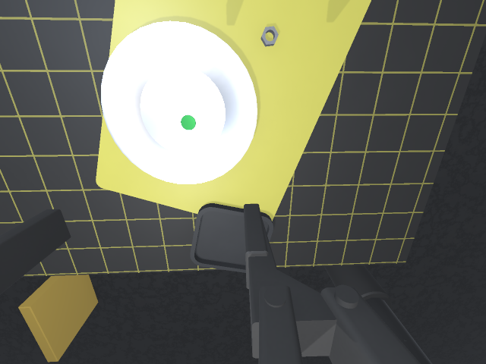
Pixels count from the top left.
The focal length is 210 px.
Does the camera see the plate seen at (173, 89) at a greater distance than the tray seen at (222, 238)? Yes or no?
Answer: No.
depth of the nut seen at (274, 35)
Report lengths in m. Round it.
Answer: 0.27 metres.
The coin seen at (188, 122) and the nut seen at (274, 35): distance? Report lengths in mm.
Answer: 163 millimetres.
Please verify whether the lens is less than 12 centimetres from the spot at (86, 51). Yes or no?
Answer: No.
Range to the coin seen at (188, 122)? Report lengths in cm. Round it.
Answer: 30 centimetres.
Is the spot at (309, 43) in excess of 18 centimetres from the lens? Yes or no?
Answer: Yes.
